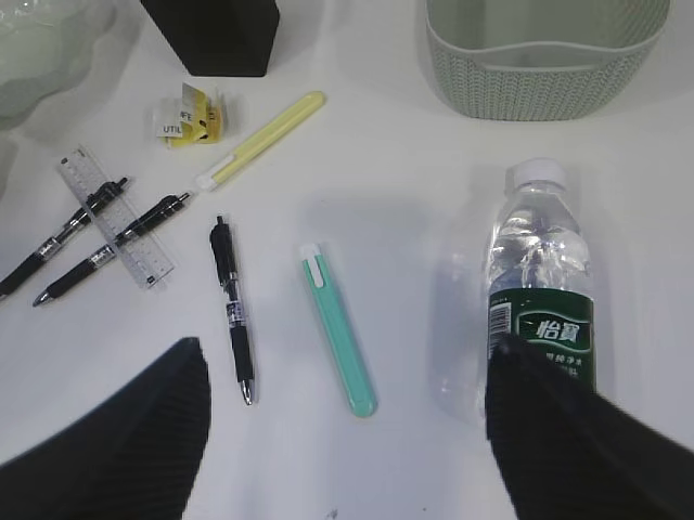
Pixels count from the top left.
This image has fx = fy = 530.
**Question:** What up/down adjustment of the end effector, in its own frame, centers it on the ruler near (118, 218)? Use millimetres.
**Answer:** Move the gripper 94 mm down.

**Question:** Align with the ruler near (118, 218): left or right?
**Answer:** I'd say left.

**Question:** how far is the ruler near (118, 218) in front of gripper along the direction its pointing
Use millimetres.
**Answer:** Close to 316 mm.

